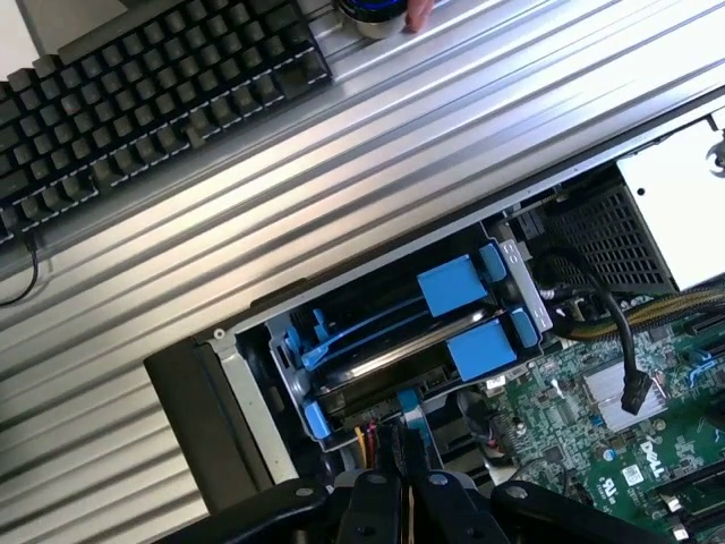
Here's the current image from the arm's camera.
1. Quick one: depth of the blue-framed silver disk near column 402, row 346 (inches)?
9
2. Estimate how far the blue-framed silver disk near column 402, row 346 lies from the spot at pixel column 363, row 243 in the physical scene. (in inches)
7
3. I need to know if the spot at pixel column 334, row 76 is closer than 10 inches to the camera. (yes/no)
no
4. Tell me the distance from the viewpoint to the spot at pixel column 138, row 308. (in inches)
15
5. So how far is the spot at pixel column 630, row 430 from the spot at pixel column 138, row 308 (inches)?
16
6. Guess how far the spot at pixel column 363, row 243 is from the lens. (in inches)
15
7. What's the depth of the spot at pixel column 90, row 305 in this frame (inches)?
15
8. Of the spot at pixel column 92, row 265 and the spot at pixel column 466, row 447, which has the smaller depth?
spot at pixel column 466, row 447
